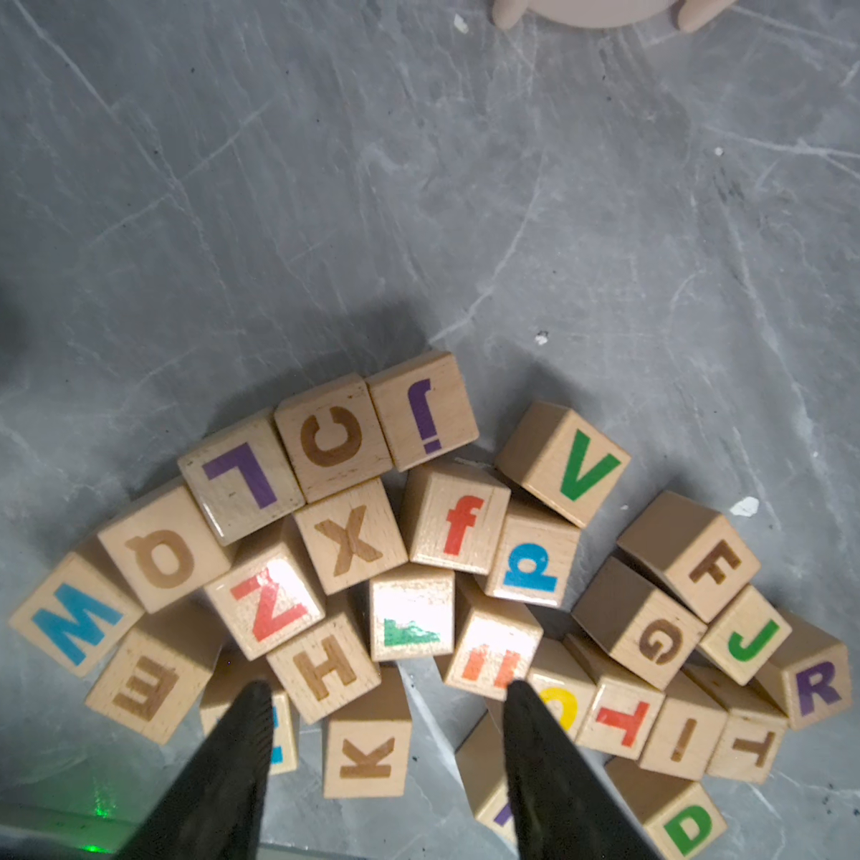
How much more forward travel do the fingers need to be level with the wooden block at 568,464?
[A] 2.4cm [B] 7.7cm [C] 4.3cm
B
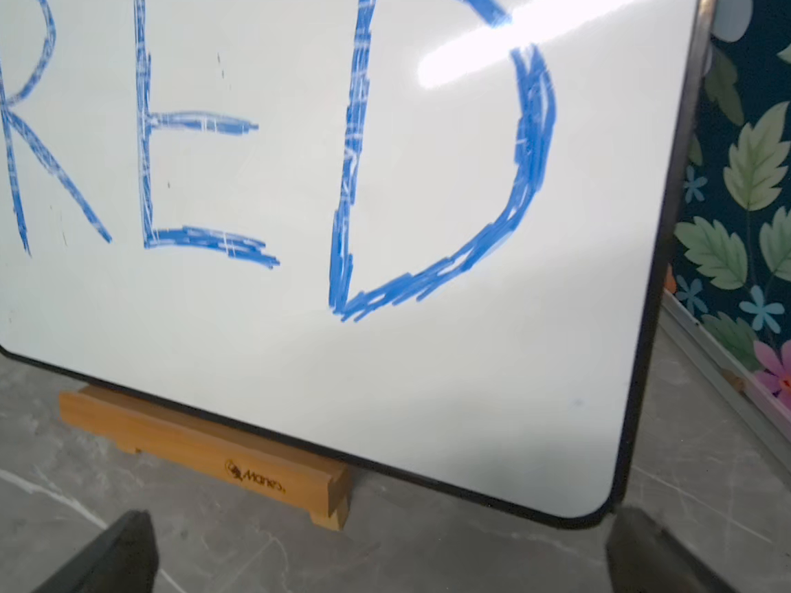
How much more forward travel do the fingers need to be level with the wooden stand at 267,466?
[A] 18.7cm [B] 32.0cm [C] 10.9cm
C
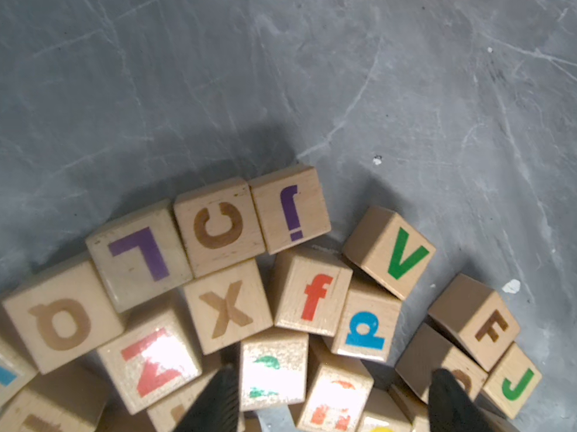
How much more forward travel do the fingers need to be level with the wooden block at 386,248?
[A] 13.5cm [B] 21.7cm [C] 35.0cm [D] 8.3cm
D
